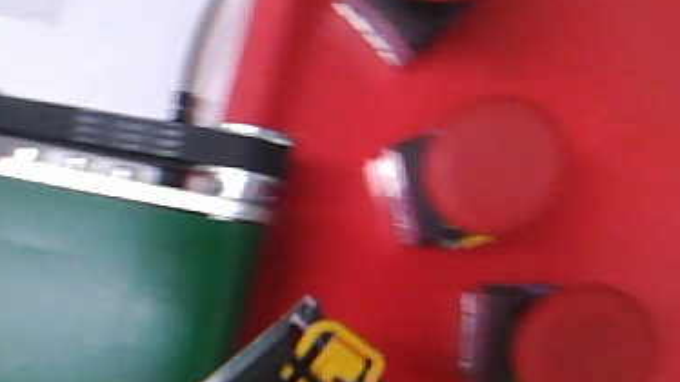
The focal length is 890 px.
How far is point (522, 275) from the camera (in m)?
0.320
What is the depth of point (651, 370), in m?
0.246
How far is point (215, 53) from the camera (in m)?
0.315
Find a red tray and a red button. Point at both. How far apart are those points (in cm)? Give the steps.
Red tray: pixel (640, 13), depth ≈ 31.6 cm
Red button: pixel (584, 355), depth ≈ 24.6 cm
Offset in the image plane ≈ 12.5 cm
Depth offset = 31.6 - 24.6 = 7.0 cm
Straight-line distance = √(offset in the image plane² + depth offset²) = √(12.5² + 7.0²) = 14.3 cm
